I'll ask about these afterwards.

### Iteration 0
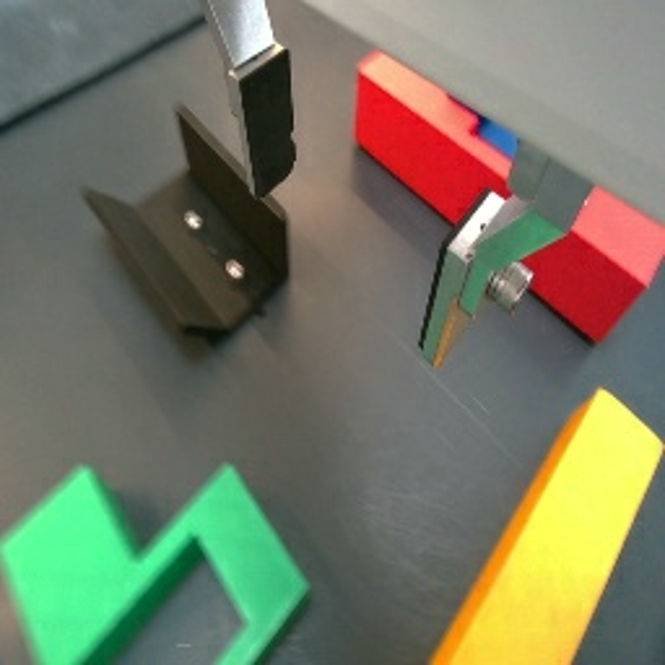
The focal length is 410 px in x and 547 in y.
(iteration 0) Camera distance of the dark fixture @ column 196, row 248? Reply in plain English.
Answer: The dark fixture @ column 196, row 248 lies at roughly 302 mm from the camera.

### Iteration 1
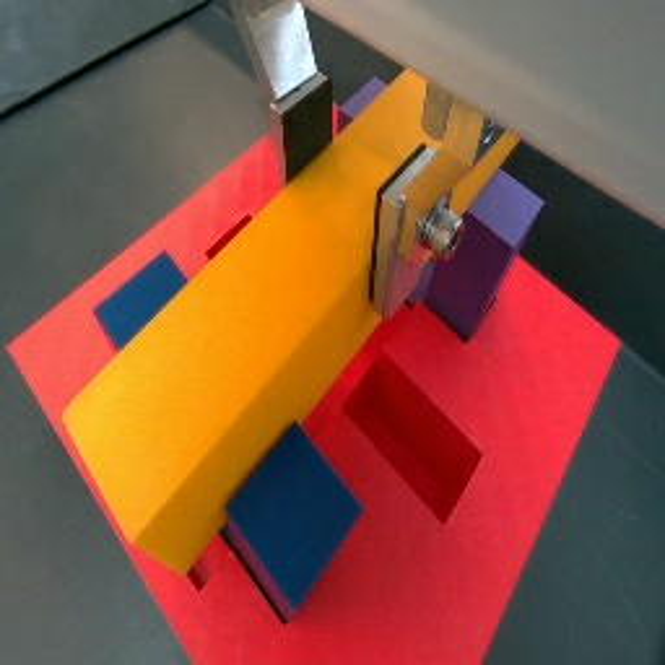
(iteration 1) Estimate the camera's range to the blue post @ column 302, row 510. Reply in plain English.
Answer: The camera is separated from the blue post @ column 302, row 510 by 123 mm.
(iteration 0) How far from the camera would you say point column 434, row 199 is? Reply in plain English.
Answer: The range from the camera to point column 434, row 199 is 325 mm.
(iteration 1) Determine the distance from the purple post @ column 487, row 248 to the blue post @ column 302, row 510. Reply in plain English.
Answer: The blue post @ column 302, row 510 lies at a distance from the purple post @ column 487, row 248 of about 119 mm.
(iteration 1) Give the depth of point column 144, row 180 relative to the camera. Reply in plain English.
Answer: Looking through the camera, point column 144, row 180 is about 324 mm away.
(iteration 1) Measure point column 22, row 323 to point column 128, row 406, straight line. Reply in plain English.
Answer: Point column 128, row 406 lies at a distance from point column 22, row 323 of about 220 mm.
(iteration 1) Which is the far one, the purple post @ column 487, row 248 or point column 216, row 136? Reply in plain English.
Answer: Of the purple post @ column 487, row 248 and point column 216, row 136, the one sitting further away is point column 216, row 136.
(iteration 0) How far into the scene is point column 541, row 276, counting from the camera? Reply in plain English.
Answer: The distance between the lens and point column 541, row 276 is 286 mm.
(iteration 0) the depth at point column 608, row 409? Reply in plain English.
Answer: Relative to the camera, point column 608, row 409 sits at a depth of 223 mm.
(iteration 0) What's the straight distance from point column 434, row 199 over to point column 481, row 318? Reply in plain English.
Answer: distance from point column 434, row 199 to point column 481, row 318 is roughly 84 mm
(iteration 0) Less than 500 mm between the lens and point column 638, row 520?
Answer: Yep
